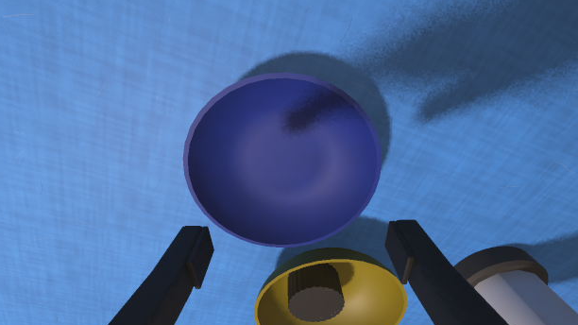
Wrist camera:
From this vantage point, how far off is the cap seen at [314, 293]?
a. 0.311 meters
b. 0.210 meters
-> b
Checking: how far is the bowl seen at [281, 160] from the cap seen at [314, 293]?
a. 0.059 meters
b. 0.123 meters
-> b
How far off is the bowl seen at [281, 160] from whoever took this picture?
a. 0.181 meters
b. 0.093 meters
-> a
